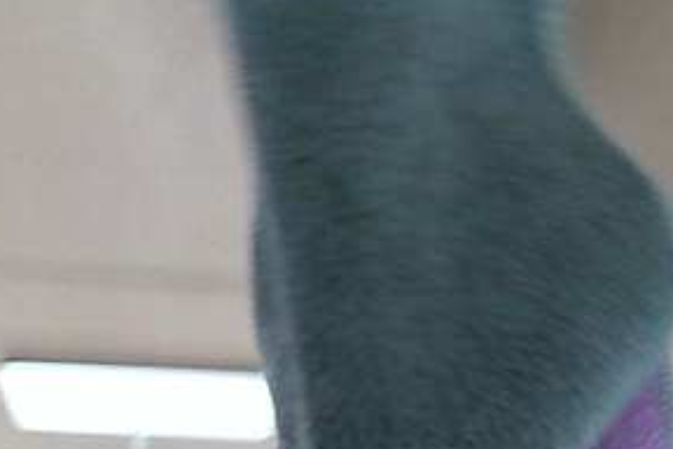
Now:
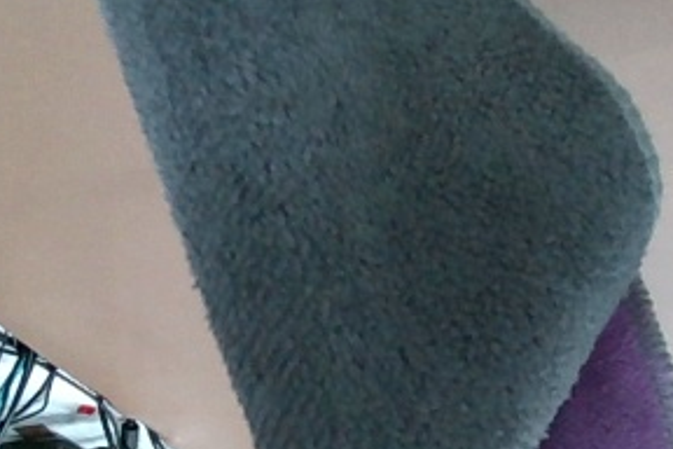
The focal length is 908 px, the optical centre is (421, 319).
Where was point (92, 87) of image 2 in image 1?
out of view
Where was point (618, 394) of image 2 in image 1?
moved
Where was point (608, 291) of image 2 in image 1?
moved
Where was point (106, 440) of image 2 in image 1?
out of view
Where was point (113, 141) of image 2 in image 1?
out of view
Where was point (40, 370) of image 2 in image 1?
out of view
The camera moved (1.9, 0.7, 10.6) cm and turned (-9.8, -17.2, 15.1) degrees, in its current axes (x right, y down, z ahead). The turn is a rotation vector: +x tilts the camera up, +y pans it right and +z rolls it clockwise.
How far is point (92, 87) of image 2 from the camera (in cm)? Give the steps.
In image 1: out of view, so can't triangulate
Estimated depth ≈ 55.3 cm
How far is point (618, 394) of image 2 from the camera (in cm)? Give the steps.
In image 1: it moved, so can't triangulate
Estimated depth ≈ 18.0 cm
